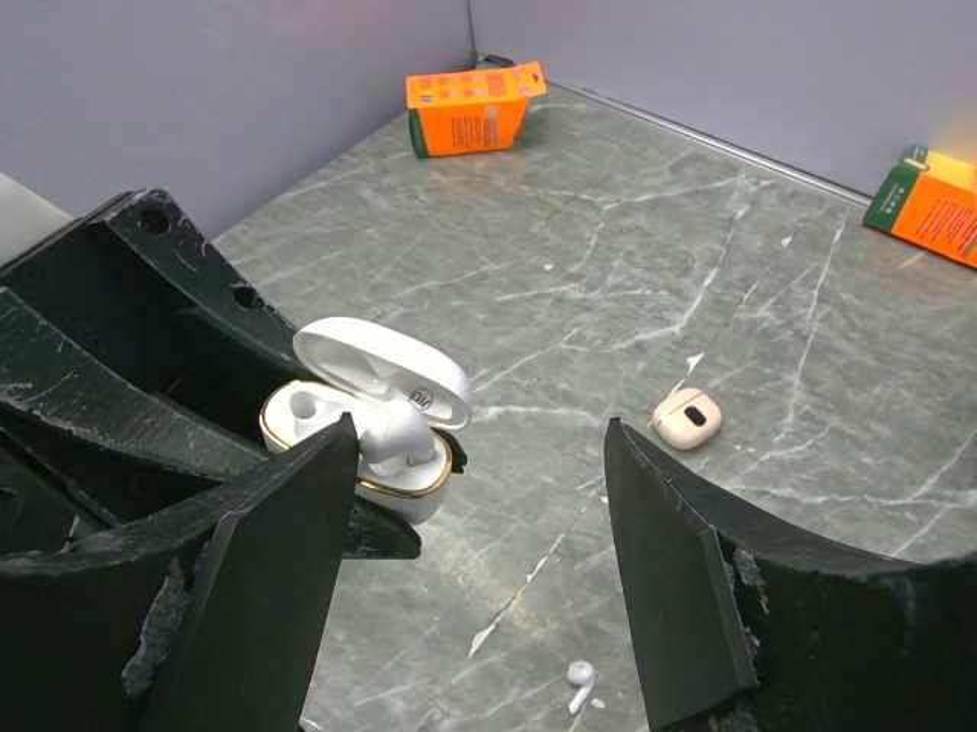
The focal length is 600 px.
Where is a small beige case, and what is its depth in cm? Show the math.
Location: (687, 418)
Opposite edges: (667, 398), (707, 438)
Apparent size = sqrt((707 - 667)^2 + (438 - 398)^2) = 57 px
Real size ≈ 4.4 cm
Distance = focal length * real size / apparent size = 600 * 4.4 / 57 = 46.3 cm
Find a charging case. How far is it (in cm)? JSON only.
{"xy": [368, 365], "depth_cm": 16.4}
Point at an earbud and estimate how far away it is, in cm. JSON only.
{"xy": [582, 674], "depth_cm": 39.7}
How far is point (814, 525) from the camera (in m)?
0.45
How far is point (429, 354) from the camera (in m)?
0.16
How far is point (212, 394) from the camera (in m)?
0.20
